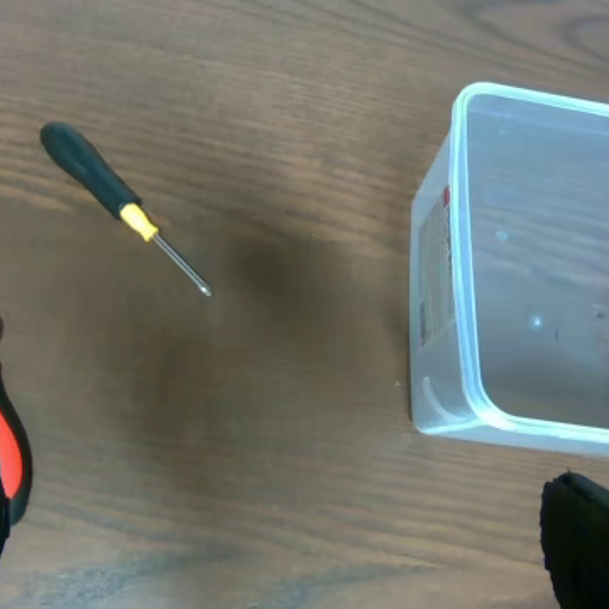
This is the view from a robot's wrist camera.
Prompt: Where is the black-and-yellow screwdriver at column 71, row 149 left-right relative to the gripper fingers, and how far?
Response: left: 0.129 m

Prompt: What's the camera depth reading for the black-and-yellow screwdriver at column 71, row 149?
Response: 0.345 m

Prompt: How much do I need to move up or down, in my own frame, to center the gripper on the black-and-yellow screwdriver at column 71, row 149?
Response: up: 0.008 m

